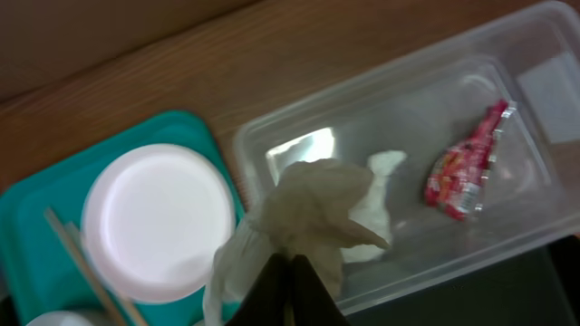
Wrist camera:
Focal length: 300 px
<question>find the forward offset of the red shiny snack wrapper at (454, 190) from the fingertips along the gripper's pointing direction
Roughly is fine.</question>
<answer>Something like 8 inches.</answer>
<question>By how much, and which way, is the teal tray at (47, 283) off to the side of the gripper? Roughly is fine.</question>
<answer>I'd say 12 inches to the left.</answer>
<question>What is the depth gap between the gripper fingertips and the teal tray, along the approach direction only? Roughly is fine.</question>
<answer>About 8 inches along the axis.</answer>
<question>How far do I need to slide sideways to line up with the red shiny snack wrapper? Roughly is fine.</question>
<answer>Roughly 7 inches to the right.</answer>
